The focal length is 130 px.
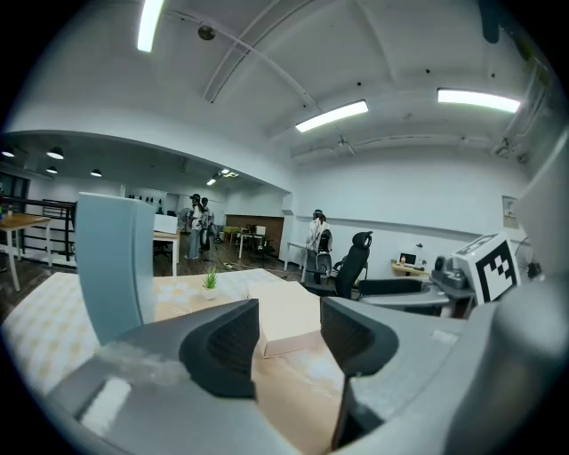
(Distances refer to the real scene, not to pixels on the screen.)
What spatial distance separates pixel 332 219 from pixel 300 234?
0.951 metres

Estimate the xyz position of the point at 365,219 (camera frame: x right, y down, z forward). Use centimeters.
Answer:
(153.4, -24.5, 248.5)

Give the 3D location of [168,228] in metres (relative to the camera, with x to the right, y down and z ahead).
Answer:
(-1.751, -0.048, 1.569)

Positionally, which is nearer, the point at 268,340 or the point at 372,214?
the point at 268,340

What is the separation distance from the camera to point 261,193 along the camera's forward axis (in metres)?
4.876

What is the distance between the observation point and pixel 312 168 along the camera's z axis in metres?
3.392

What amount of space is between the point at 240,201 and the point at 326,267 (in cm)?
485.6

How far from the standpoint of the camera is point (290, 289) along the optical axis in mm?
537

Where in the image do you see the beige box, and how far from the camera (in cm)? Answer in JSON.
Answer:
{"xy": [288, 315], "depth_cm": 35.7}

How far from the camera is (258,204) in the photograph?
497.3cm

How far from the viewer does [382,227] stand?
2.308 metres

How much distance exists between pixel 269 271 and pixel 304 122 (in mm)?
3048

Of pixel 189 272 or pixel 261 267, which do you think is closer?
pixel 189 272

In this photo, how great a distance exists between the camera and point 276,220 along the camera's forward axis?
4.316 metres

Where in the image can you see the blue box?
(112, 266)

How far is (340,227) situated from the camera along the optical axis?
291.7 centimetres

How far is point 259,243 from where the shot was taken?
150.63 inches

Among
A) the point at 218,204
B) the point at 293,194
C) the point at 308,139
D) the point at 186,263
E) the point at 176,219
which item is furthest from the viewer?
the point at 218,204

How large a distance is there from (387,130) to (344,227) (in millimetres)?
2183
